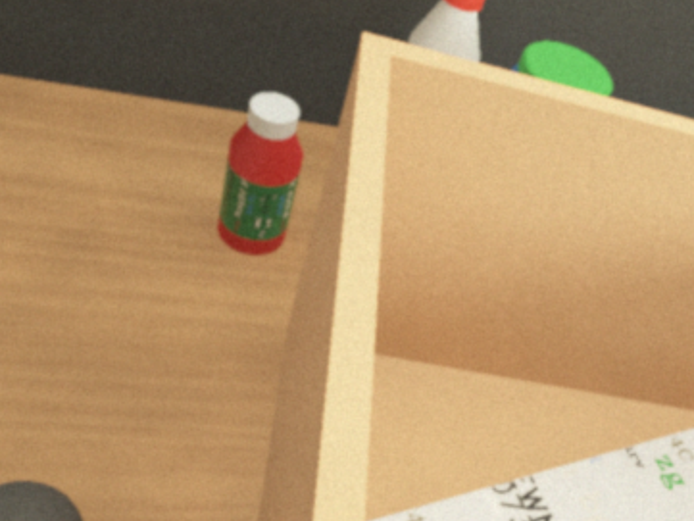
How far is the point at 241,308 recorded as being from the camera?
558mm

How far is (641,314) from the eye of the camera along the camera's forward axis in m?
0.51

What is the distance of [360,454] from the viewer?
0.24m

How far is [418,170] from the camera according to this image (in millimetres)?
440

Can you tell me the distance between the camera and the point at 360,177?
327 mm

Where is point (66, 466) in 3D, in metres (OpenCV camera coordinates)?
(-0.146, 0.109, 0.459)

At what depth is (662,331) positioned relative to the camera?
51.6cm

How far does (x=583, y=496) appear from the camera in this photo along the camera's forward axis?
0.46 meters

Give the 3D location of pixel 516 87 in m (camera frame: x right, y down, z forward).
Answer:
(0.082, -0.083, 0.401)

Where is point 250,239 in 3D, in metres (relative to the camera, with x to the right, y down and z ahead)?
(-0.064, -0.014, 0.582)

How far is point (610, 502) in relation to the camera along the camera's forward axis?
0.47 meters

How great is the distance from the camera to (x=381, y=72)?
0.38 metres
